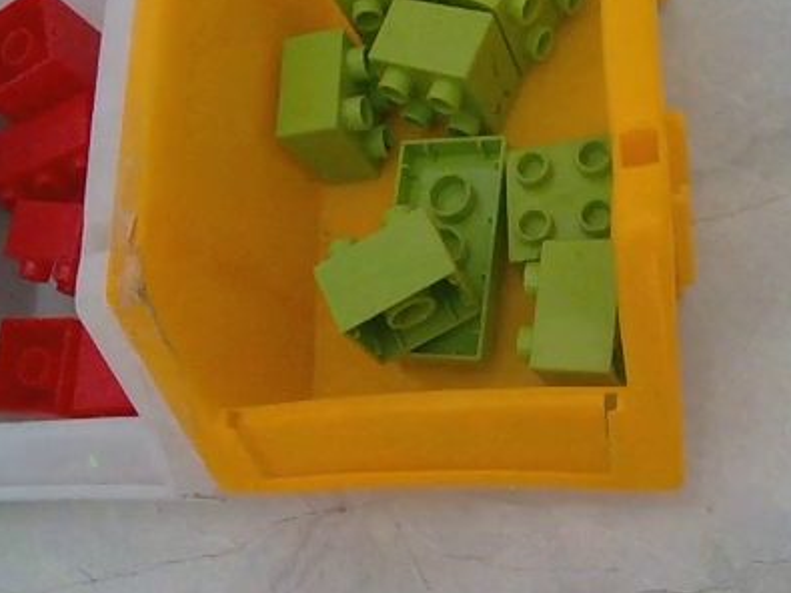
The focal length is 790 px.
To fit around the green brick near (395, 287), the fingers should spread 3.1 cm.
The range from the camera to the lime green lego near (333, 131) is 21.7 cm.
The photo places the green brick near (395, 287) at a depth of 18.4 cm.
